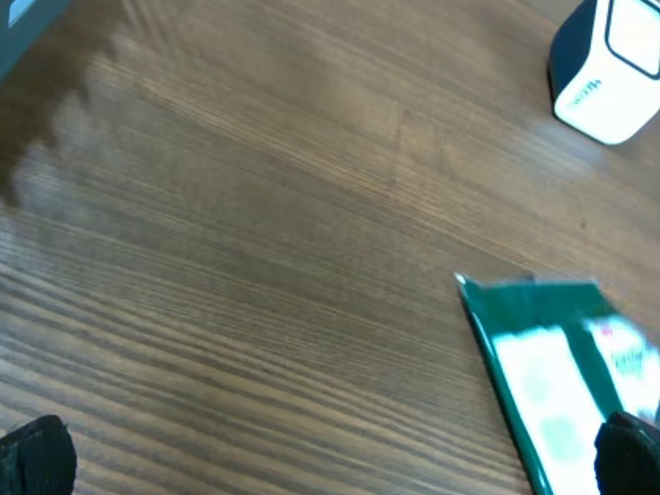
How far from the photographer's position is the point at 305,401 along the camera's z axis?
23.6 centimetres

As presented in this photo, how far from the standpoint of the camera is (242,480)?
0.681 ft

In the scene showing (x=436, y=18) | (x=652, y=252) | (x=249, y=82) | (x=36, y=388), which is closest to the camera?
(x=36, y=388)

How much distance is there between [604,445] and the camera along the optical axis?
0.090 meters

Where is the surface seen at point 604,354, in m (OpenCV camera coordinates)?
(0.184, 0.072, 0.336)

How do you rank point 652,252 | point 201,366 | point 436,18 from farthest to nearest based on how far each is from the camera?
point 436,18 > point 652,252 > point 201,366

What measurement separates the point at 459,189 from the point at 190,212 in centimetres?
19.3

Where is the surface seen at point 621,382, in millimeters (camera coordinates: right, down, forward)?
(193, 89, 330)

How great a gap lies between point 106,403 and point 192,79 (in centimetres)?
19.5

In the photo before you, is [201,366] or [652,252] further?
[652,252]

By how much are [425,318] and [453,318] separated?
21mm

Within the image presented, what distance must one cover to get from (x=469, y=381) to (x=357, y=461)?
85 mm

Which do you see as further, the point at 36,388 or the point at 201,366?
the point at 201,366

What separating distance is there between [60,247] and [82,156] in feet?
0.173

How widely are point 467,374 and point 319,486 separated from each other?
0.108m

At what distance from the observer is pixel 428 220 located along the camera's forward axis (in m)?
0.333

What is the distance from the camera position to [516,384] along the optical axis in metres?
0.290

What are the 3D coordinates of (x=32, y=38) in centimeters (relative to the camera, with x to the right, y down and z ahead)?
(-15.2, -10.7, 26.4)

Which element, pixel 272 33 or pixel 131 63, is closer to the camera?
pixel 131 63

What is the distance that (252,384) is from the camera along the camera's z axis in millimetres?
230

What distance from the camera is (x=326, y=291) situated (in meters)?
0.272

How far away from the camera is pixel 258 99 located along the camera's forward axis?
325mm

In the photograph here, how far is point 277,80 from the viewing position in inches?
13.43
